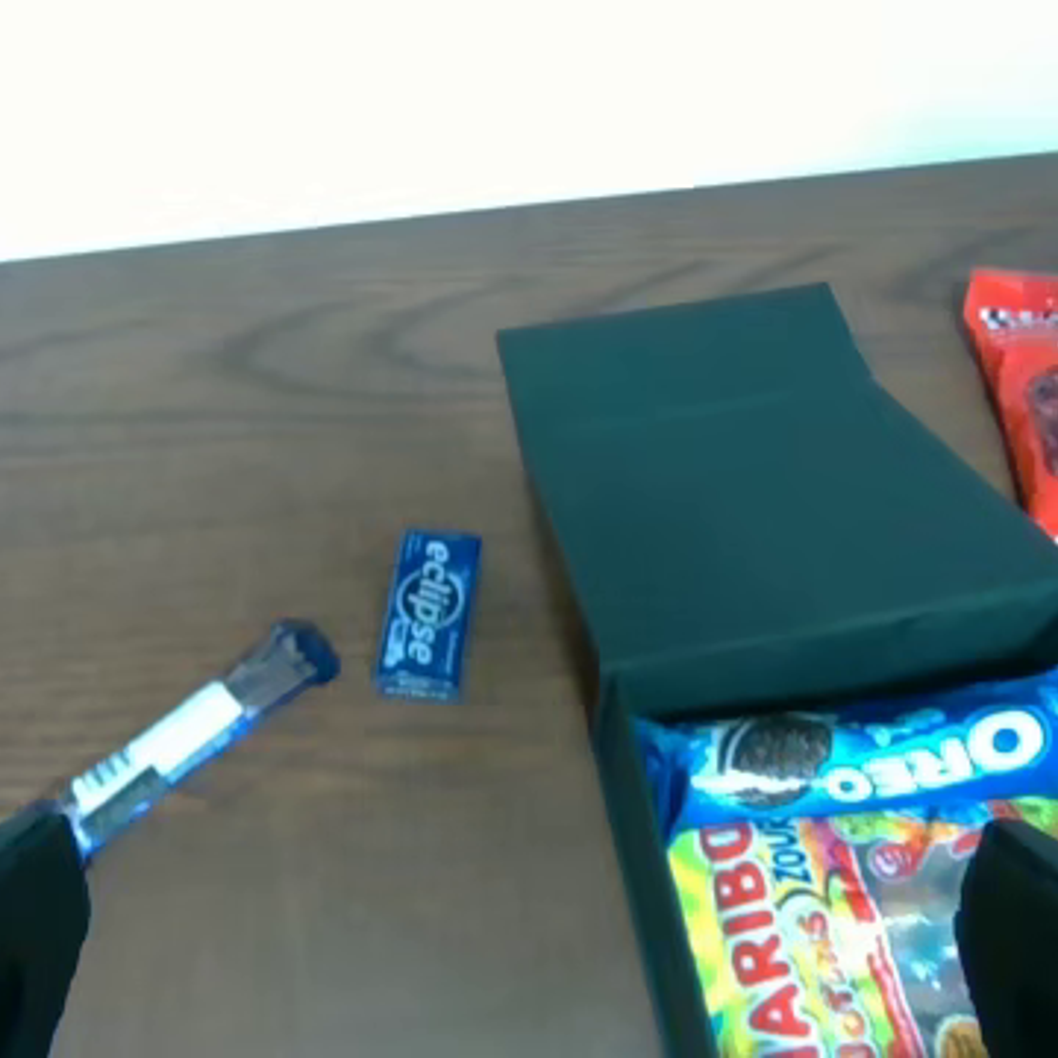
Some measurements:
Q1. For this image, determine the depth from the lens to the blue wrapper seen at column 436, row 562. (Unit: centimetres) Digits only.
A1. 44.9

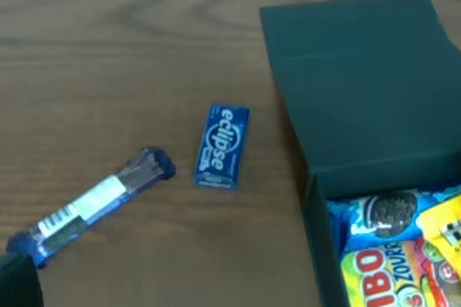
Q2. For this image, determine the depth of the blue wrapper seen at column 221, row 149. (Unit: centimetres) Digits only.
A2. 45.8

